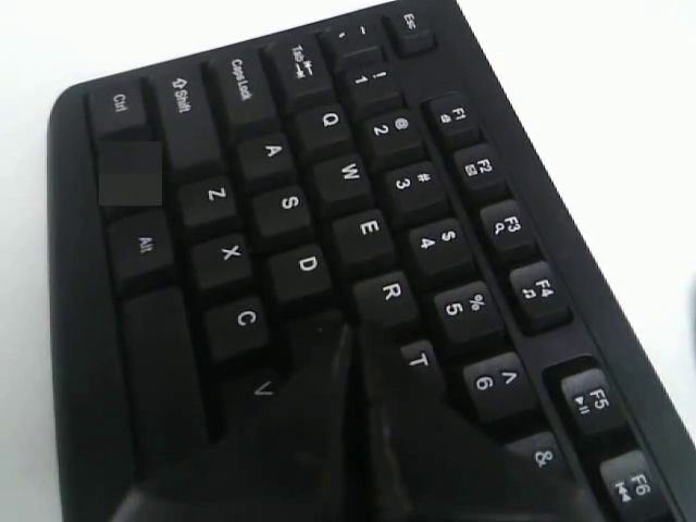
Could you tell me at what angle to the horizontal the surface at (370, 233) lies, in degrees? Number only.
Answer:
1
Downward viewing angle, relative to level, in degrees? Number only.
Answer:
69
